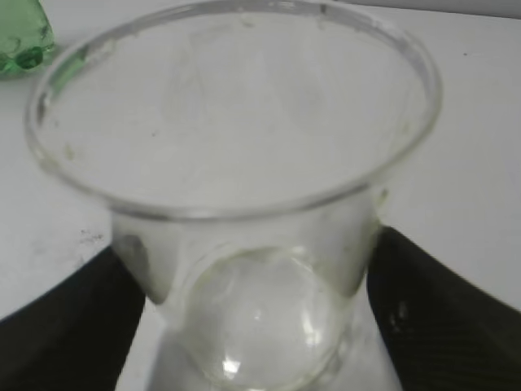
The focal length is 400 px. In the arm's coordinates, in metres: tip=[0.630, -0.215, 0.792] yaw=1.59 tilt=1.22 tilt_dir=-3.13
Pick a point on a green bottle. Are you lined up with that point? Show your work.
Green bottle: at (26, 32)
Spot straight below the gripper: (257, 308)
Error right in the picture ≈ -0.144 m
Error up in the picture ≈ 0.186 m
Picture right, in the arm's axes = (cos(yaw), sin(yaw)) = (cos(1.59), sin(1.59)) = (-0.019, 1.000)
Picture up, in the arm's axes = (-sin(yaw), cos(yaw)) = (-1.000, -0.019)
Move = error right × picture right + error up × picture up = -0.144 × (-0.019, 1.000) + 0.186 × (-1.000, -0.019) = (-0.183, -0.148) m
Goal = tip + move = (0.630, -0.215) + (-0.183, -0.148) = (0.447, -0.363) m
Distance to move = √((-0.183)² + (-0.148)²) = 0.235 m
Lined up (within 0.02 m)? 0.235 ≥ 0.02, so no
